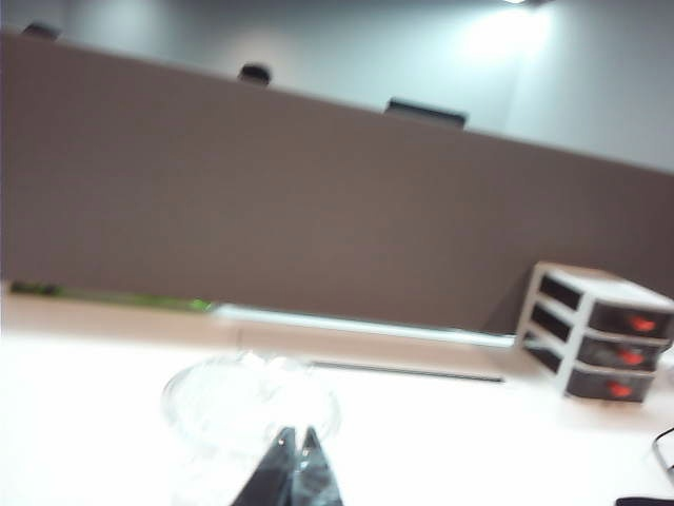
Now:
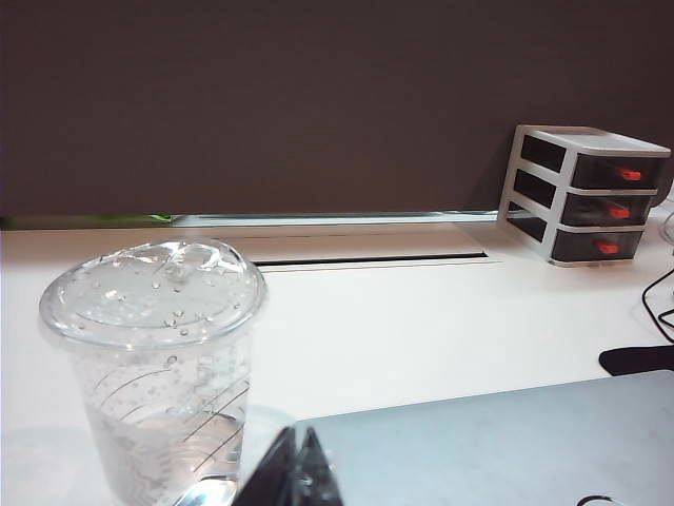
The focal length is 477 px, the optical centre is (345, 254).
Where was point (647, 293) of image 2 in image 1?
[658, 441]
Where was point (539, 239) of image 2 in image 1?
[555, 371]
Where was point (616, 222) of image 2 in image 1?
[628, 367]
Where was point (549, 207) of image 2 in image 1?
[565, 342]
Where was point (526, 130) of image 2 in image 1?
[546, 267]
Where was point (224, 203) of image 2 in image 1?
[261, 299]
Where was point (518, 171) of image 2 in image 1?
[536, 303]
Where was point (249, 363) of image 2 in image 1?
hidden
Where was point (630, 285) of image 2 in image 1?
[641, 430]
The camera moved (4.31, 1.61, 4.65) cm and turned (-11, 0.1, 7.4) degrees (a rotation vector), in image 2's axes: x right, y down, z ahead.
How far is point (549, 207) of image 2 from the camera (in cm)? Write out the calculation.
In image 1: (565, 342)
Lens distortion: small
Without the rotation = (565, 342) rotated by (11, -0.1, -7.4) degrees = (565, 221)
Disparity in x = 565 - 549 = 16 px
Pixels from centre = 565 - 345 = 220 px
Depth = (focal length * move right - pixels from centre * move ahead) / disparity = (477 * 4.31 - 220 * 4.65) / 16 = (2055.87 - 1023) / 16 = 1032.87 / 16 = 64.6 cm
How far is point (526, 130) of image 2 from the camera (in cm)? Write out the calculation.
In image 1: (546, 267)
Lens distortion: small
Without the rotation = (546, 267) rotated by (11, -0.1, -7.4) degrees = (543, 148)
Disparity in y = 148 - 130 = 18 px
Pixels from centre = 148 - 254 = -106 px
Depth = (focal length * move down - pixels from centre * move ahead) / disparity = (477 * 1.61 - (-106) * 4.65) / 18 = (767.97 - (-492.9)) / 18 = 1260.87 / 18 = 70.0 cm
